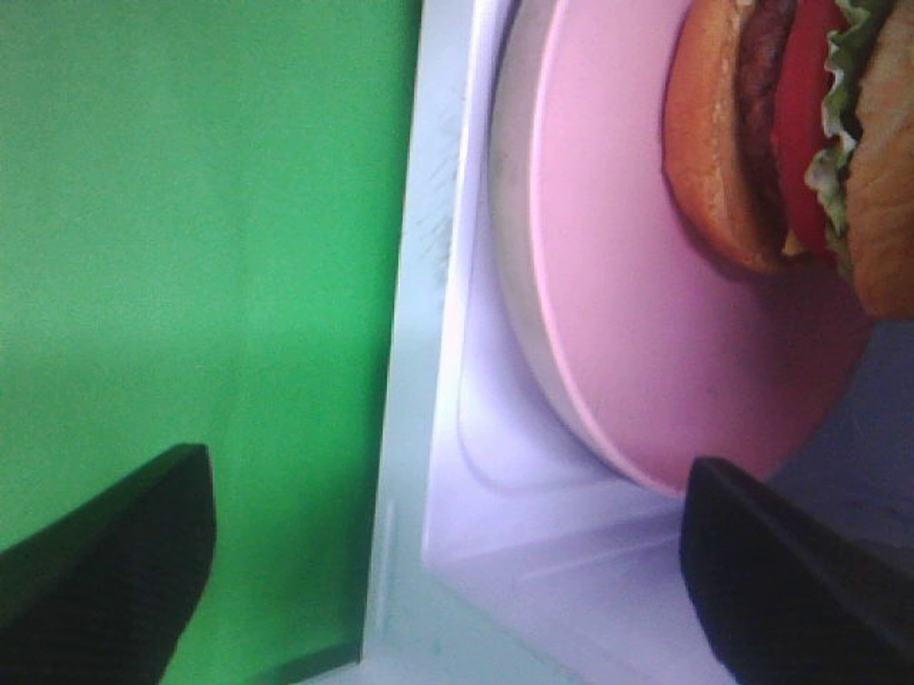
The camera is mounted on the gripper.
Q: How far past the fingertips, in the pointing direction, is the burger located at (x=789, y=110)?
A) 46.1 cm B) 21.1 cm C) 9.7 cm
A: C
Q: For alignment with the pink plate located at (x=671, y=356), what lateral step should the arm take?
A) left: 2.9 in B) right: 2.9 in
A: B
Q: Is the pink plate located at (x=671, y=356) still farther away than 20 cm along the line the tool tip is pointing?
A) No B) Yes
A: A
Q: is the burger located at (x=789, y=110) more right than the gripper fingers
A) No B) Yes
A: B
